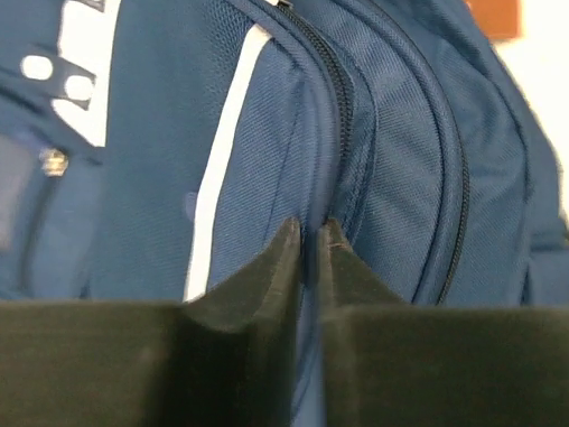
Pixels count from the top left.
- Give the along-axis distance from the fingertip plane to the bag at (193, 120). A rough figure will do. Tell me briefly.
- The bag at (193, 120): 5 centimetres.
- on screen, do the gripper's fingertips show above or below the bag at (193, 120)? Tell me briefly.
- The gripper's fingertips appear below the bag at (193, 120) in the picture.
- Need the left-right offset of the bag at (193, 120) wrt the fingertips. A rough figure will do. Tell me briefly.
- Approximately 5 centimetres left.
